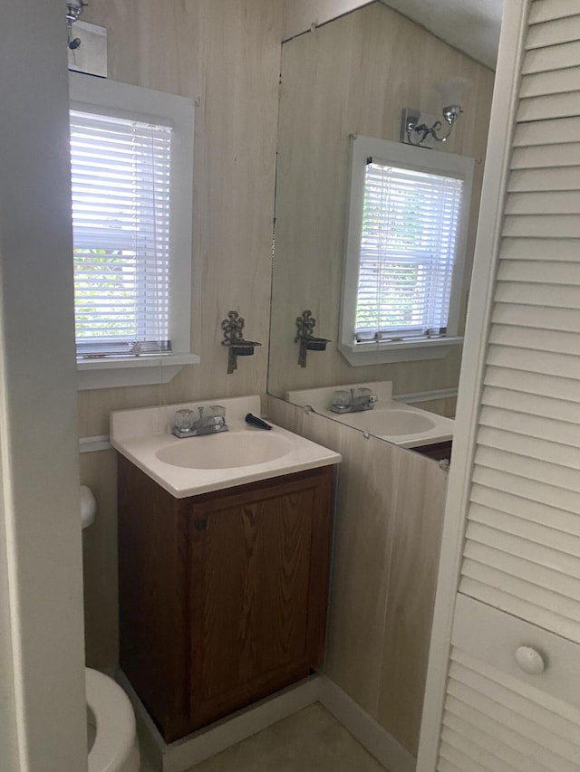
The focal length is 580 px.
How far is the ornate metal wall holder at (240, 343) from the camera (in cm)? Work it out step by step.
Edge pixels: (232, 310), (232, 373)
Real size ~ 23.2 cm
Size in pixels = 373 - 310 = 63 px
Depth = focal length * real size / size in pixels = 580 * 23.2 / 63 = 213.6 cm
